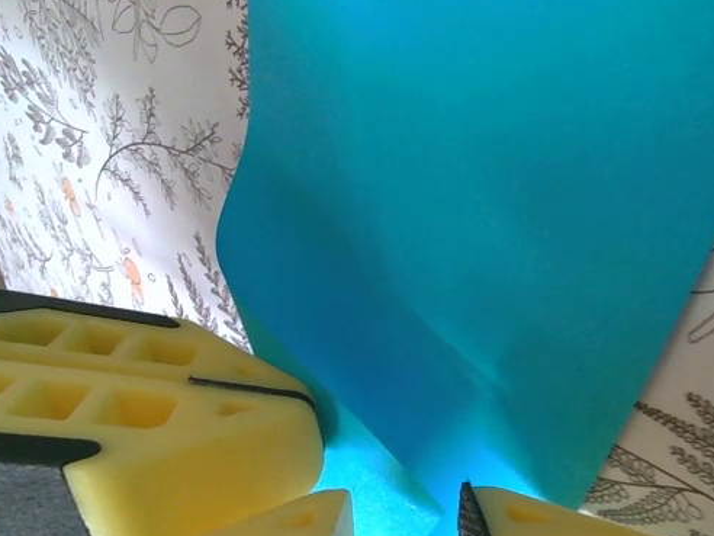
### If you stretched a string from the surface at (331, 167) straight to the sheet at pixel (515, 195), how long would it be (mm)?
41 mm.

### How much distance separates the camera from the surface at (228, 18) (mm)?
121 mm.

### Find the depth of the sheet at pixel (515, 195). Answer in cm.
8.0 cm.

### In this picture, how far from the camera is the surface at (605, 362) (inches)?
3.0 in.

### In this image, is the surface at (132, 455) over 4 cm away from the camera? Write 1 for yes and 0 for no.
1

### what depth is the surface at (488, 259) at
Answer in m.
0.087 m.

